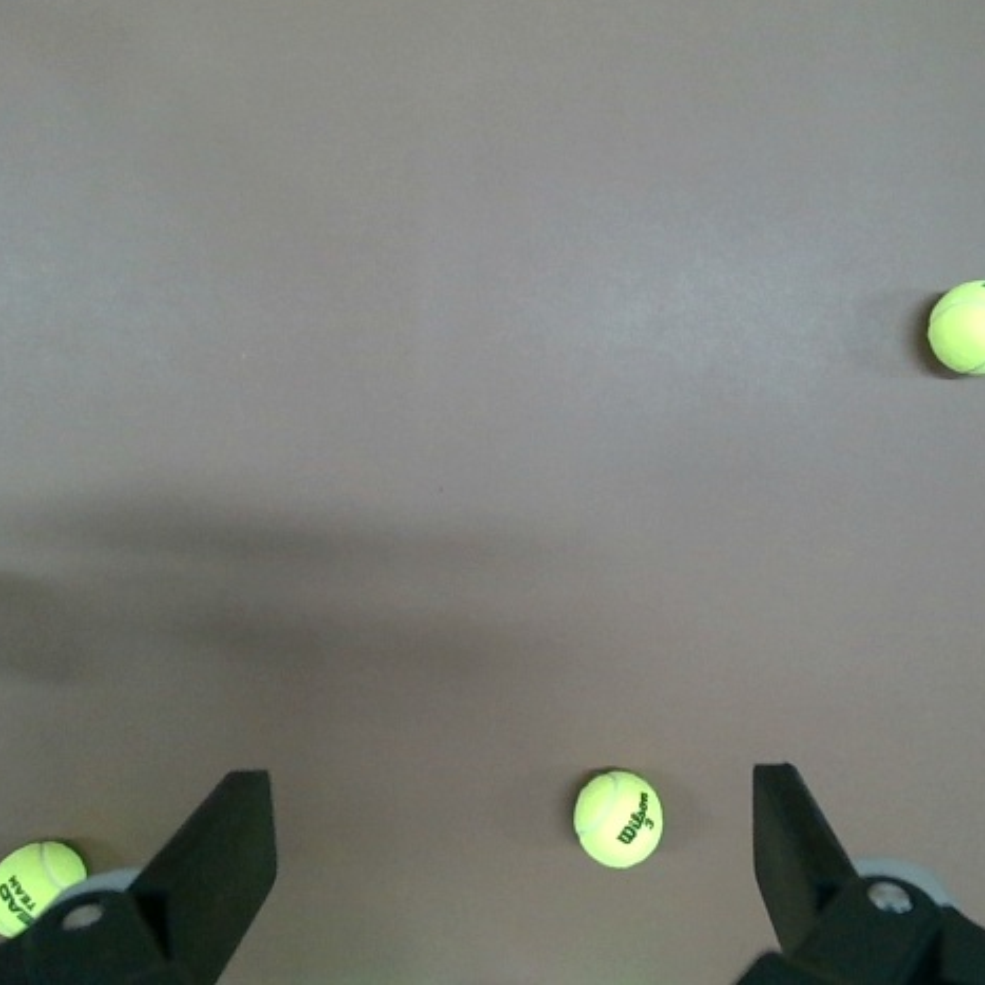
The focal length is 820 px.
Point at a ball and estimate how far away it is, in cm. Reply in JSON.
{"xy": [616, 815], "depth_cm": 60.7}
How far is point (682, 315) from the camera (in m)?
0.623
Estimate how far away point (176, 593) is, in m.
0.651
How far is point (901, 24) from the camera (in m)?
0.599
